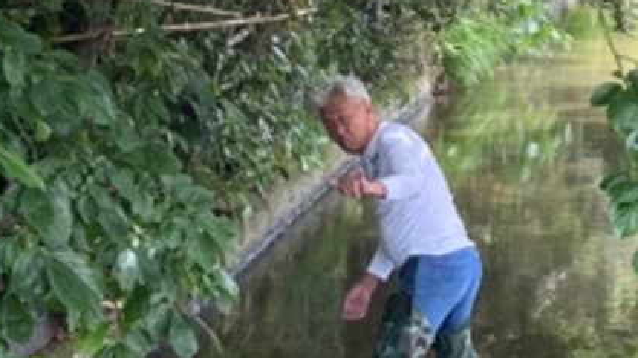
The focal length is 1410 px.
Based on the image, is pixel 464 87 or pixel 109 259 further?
pixel 464 87

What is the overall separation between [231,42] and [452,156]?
699cm

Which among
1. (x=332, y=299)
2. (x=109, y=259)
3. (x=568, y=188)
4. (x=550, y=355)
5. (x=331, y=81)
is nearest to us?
(x=109, y=259)

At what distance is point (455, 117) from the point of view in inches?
704

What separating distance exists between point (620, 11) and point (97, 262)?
5213 millimetres

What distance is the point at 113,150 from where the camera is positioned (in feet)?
13.3

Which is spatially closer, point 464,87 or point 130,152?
point 130,152

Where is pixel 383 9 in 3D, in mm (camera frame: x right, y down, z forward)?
(535, -1408, 11769)

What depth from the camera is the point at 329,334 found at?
27.1 feet

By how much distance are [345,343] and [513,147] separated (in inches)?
301

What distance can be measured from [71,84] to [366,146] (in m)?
2.68

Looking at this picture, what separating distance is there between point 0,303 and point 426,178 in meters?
2.79

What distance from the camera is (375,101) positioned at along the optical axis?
13312mm

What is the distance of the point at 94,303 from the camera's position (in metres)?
3.42

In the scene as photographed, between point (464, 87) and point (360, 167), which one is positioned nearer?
point (360, 167)

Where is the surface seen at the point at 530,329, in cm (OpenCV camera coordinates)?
(123, 88, 823)

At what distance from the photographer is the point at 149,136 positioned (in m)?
4.24

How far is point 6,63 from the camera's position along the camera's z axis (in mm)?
3612

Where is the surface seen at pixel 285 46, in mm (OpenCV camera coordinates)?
(-215, -844, 8991)

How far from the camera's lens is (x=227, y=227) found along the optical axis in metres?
4.16

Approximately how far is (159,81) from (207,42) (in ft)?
8.14

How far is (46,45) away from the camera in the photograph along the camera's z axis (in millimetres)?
4518

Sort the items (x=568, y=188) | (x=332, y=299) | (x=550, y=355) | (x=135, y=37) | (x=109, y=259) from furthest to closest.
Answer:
(x=568, y=188) → (x=332, y=299) → (x=550, y=355) → (x=135, y=37) → (x=109, y=259)
